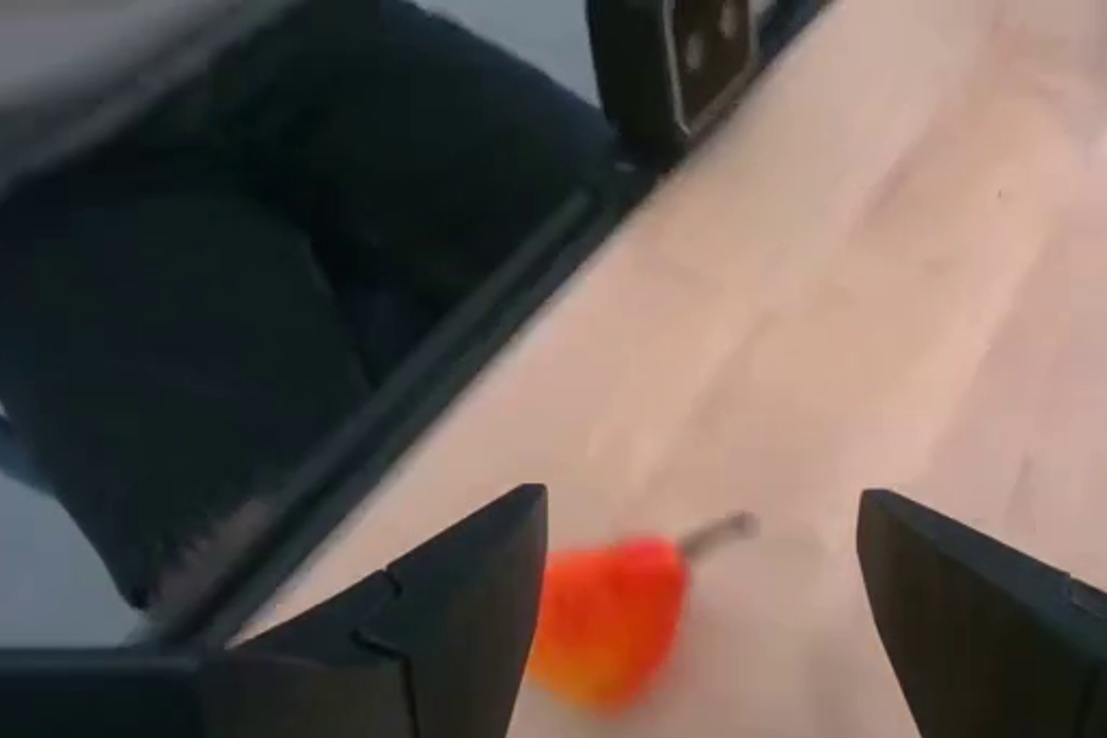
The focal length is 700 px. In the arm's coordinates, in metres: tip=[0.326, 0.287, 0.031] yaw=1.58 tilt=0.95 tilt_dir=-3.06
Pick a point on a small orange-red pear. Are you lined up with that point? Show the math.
Small orange-red pear: at (616, 585)
Spot straight below the gripper: (723, 601)
Error right in the picture ≈ -0.020 m
Error up in the picture ≈ 0.000 m
Picture right, in the arm's axes = (cos(yaw), sin(yaw)) = (cos(1.58), sin(1.58)) = (-0.009, 1.000)
Picture up, in the arm's axes = (-sin(yaw), cos(yaw)) = (-1.000, -0.009)
Move = error right × picture right + error up × picture up = -0.020 × (-0.009, 1.000) + 0.000 × (-1.000, -0.009) = (0.000, -0.020) m
New position = tip + move = (0.326, 0.287) + (0.000, -0.020) = (0.326, 0.267) m
Distance to move = √(0.000² + (-0.020)²) = 0.02000 m
Lined up (within 0.02 m)? 0.02000 ≥ 0.02, so no
